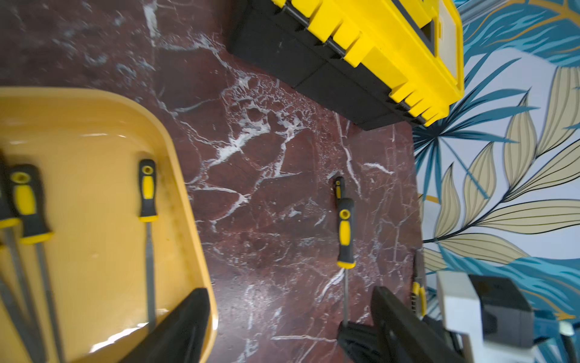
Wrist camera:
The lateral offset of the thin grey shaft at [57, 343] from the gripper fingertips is 20.3 centimetres left.
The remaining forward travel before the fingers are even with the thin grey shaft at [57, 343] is 3.6 centimetres.
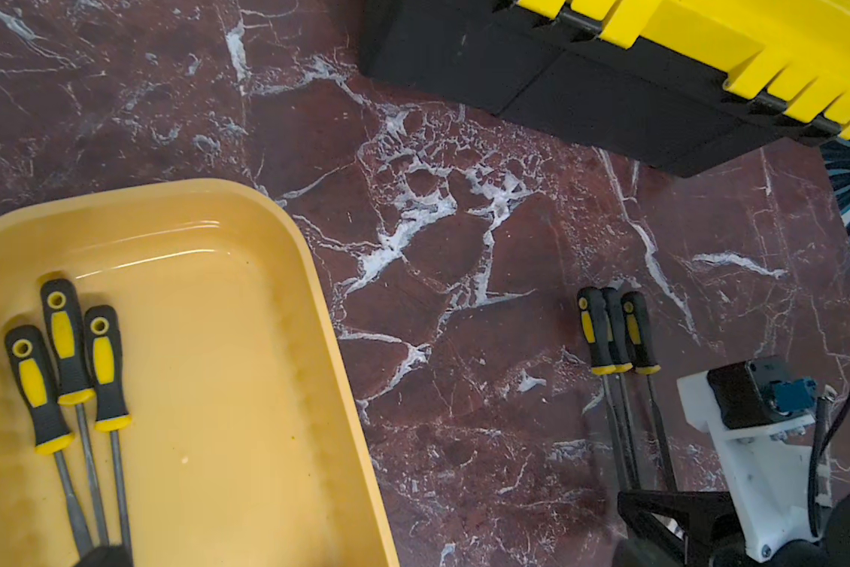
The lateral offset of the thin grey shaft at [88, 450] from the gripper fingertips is 14.5 centimetres left.
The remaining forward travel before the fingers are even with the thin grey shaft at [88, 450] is 13.2 centimetres.
